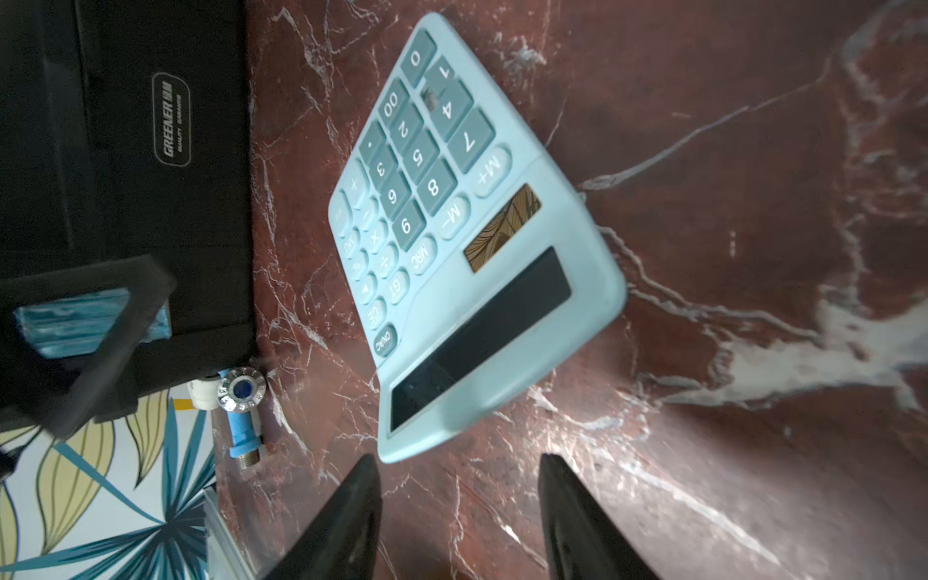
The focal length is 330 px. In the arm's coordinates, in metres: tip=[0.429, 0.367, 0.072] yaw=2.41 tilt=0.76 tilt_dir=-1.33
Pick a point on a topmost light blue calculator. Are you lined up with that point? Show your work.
Topmost light blue calculator: at (487, 282)
Going straight down, the gripper lands at: (537, 407)
Offset right in the image ≈ -0.005 m
Offset up in the image ≈ 0.051 m
Image right, in the arm's axes = (cos(yaw), sin(yaw)) = (cos(2.41), sin(2.41)) = (-0.744, 0.668)
Image up, in the arm's axes = (-sin(yaw), cos(yaw)) = (-0.668, -0.744)
Move = offset right × image right + offset up × image up = -0.005 × (-0.744, 0.668) + 0.051 × (-0.668, -0.744) = (-0.030, -0.041) m
Target = tip + move = (0.429, 0.367) + (-0.030, -0.041) = (0.399, 0.326) m
Distance to move = √((-0.030)² + (-0.041)²) = 0.051 m
Lined up (within 0.02 m)? 0.051 ≥ 0.02, so no
